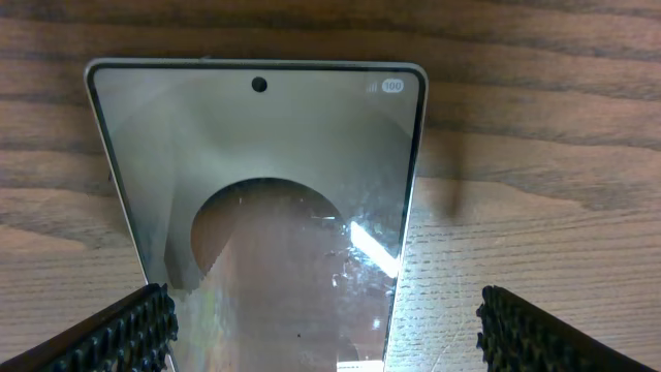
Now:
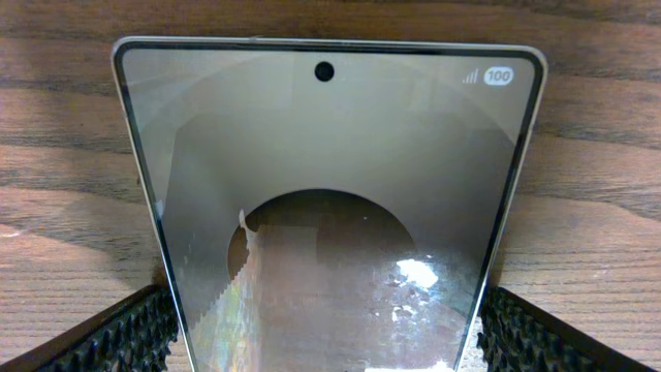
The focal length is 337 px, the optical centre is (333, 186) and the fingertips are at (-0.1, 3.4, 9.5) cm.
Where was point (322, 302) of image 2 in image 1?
[274, 275]
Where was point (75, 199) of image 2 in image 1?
[52, 196]
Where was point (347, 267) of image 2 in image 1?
[292, 243]
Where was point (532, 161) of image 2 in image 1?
[437, 151]
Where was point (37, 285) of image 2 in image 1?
[17, 276]
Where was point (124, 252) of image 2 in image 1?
[98, 241]
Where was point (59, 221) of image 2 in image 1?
[37, 216]
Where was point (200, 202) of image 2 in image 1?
[164, 193]
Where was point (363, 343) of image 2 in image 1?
[311, 309]
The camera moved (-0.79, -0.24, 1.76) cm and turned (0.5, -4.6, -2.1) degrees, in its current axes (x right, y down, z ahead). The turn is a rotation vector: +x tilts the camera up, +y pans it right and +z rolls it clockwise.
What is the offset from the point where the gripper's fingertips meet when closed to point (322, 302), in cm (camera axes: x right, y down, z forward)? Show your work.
Match in image 1: (274, 275)
Lens distortion: small
Without the rotation = (274, 275) rotated by (-0.5, 4.6, 2.1) degrees = (298, 275)
Parallax in y = 275 - 302 = -27 px
Pixels from centre = 275 - 186 = 89 px
Depth = (focal length * move down - pixels from centre * move ahead) / parallax = (337 * (-0.24) - 89 * 1.76) / (-27) = (-80.88 - 156.64) / (-27) = -237.52 / (-27) = 8.8 cm
Right of the camera = (x - centre x) * depth / focal length = (322 - 333) * 8.8 / 337 = -0.3 cm
Down from the camera = (y - centre y) * depth / focal length = (302 - 186) * 8.8 / 337 = 3.0 cm
From the fingertips = (right, down, depth) - fingertips = (-0.3, 3.0, 8.8) - (-0.1, 3.4, 9.5) = (-0.2, -0.4, -0.7) cm
Between the fingers? yes
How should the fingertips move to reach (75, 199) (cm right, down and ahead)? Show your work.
Match in image 1: (52, 196)
Lens distortion: small, but the parallax is too slight for a reliable depth
Estimated depth ~ 8.0 cm
Right of the camera = (x - centre x) * depth / focal length = (75 - 333) * 8.0 / 337 = -6.1 cm
Down from the camera = (y - centre y) * depth / focal length = (199 - 186) * 8.0 / 337 = 0.3 cm
From the fingertips = (right, down, depth) - fingertips = (-6.1, 0.3, 8.0) - (-0.1, 3.4, 9.5) = (-6.0, -3.1, -1.5) cm
Between the fingers? no
